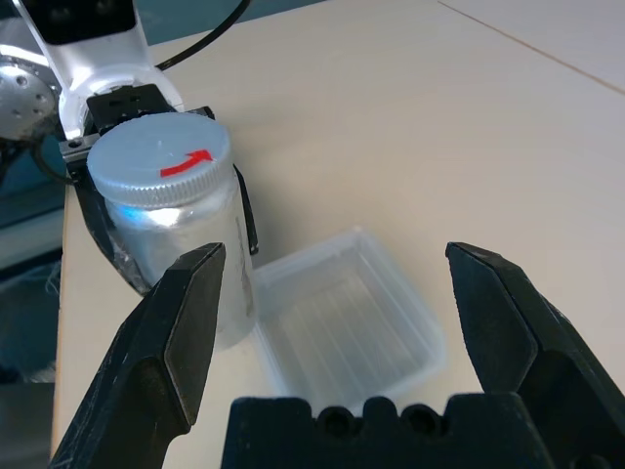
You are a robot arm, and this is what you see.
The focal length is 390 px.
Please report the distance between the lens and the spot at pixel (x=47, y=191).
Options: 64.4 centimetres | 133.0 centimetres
133.0 centimetres
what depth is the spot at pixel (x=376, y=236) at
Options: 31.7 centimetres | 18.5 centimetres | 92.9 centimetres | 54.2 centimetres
31.7 centimetres
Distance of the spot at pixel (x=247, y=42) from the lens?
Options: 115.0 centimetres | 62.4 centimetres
62.4 centimetres
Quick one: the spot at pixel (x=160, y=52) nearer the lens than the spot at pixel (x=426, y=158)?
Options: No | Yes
No
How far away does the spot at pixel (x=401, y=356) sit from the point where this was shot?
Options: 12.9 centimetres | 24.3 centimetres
24.3 centimetres
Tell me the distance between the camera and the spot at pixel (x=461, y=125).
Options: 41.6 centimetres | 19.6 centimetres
41.6 centimetres
